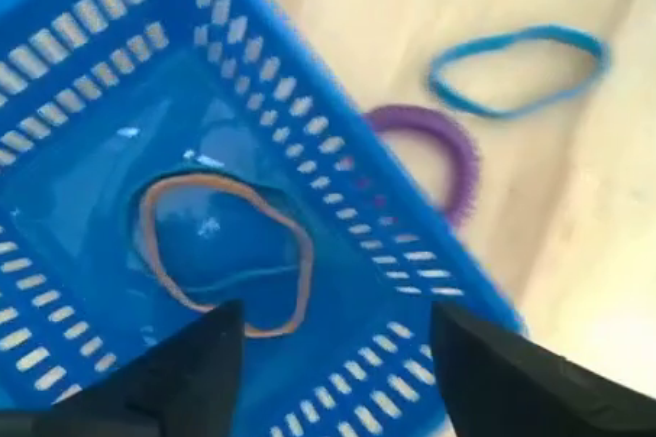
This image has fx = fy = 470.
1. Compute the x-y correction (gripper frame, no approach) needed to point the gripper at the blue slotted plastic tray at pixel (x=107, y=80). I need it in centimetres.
7.5 left and 5.0 up
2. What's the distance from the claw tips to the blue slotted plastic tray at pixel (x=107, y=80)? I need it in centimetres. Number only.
11.3
